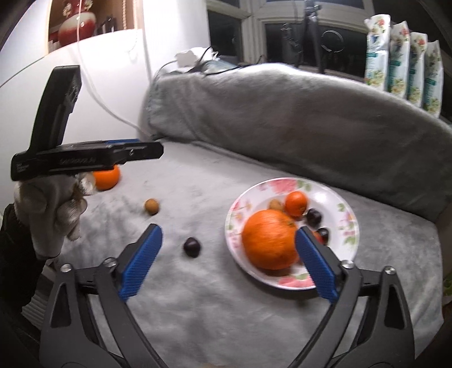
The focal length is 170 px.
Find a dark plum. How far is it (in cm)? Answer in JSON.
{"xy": [192, 246], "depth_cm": 20.6}
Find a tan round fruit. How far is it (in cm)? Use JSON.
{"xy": [152, 205], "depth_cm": 27.0}
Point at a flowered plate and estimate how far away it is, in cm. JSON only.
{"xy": [339, 198], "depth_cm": 22.1}
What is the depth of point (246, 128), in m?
0.34
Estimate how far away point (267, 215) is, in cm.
17.3
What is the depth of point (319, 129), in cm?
25.5
